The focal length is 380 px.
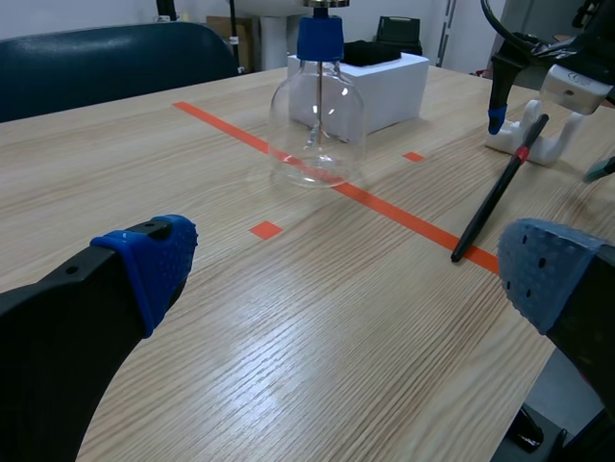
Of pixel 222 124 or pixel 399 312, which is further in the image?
pixel 222 124

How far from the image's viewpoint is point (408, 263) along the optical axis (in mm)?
282

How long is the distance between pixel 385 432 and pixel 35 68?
2.030ft

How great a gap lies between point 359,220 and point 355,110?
94 mm

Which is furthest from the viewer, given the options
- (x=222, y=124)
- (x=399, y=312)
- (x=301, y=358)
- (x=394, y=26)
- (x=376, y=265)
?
(x=394, y=26)

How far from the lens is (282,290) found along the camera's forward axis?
255 millimetres

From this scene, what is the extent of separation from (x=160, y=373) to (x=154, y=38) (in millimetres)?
588

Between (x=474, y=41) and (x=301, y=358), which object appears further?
(x=474, y=41)

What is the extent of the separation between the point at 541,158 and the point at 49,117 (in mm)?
601

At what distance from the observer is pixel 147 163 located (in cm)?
39.0

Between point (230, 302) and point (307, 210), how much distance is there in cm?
12.1

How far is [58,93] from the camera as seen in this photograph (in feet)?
1.733

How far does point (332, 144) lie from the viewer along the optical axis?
32.8 centimetres

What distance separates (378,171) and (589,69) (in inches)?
7.43

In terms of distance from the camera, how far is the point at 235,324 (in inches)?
9.05

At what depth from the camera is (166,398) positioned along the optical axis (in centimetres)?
19.1

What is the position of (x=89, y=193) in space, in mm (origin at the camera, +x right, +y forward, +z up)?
(-200, 339, 40)

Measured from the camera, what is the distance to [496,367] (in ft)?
0.698

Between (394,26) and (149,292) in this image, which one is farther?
(394,26)

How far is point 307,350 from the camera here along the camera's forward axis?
21.7cm

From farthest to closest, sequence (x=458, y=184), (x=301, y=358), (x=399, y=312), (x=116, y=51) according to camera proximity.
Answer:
(x=116, y=51) > (x=458, y=184) > (x=399, y=312) > (x=301, y=358)

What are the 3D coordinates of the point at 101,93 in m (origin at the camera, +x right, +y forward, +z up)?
(-0.314, 0.561, 0.216)

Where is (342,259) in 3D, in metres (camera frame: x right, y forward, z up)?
(0.024, 0.282, -0.016)
